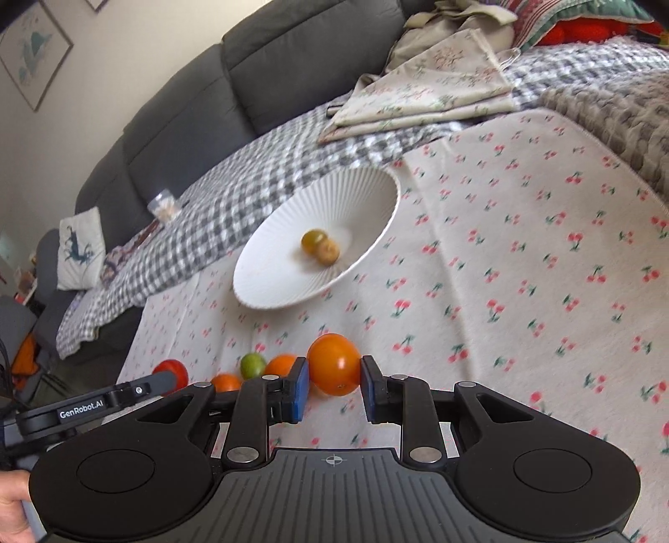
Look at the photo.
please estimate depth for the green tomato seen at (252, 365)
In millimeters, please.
276
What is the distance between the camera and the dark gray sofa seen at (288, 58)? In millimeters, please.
716
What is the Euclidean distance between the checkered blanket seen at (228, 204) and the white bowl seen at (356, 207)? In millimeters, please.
272
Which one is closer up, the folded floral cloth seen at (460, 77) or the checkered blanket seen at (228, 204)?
folded floral cloth
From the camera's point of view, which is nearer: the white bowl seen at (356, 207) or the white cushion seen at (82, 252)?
white bowl
